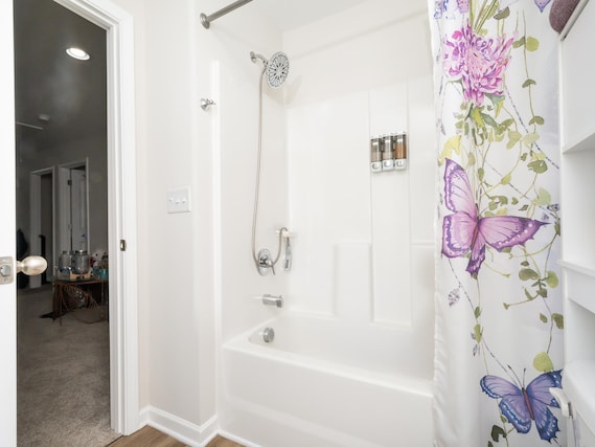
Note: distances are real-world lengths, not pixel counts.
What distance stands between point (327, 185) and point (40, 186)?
230 inches

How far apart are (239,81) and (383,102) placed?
2.90 feet

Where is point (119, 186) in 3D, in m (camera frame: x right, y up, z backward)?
(-0.92, 0.19, -1.45)

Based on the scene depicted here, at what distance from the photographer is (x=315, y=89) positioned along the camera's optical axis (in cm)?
200

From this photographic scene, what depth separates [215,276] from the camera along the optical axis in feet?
4.89

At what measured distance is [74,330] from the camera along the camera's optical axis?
3.01 m

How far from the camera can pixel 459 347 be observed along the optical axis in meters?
0.95

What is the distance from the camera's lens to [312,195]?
6.60ft

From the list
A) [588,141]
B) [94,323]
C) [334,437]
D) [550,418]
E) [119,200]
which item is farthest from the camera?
[94,323]

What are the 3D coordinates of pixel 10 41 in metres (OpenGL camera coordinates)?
(-0.62, 0.39, -0.60)

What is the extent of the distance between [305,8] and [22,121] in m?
4.11

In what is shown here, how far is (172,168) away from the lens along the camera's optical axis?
57.6 inches

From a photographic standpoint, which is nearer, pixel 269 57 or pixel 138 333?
pixel 138 333

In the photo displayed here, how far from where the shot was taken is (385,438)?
3.43 ft

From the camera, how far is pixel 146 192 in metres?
1.56

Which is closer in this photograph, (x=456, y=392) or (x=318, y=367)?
(x=456, y=392)

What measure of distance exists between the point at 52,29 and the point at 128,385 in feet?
8.24

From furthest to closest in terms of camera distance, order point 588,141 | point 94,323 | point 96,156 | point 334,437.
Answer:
1. point 96,156
2. point 94,323
3. point 334,437
4. point 588,141

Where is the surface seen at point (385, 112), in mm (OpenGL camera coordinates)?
(538, 682, -1742)

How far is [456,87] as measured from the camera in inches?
38.6

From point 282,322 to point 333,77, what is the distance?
66.9 inches

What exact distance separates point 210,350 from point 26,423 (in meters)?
1.10
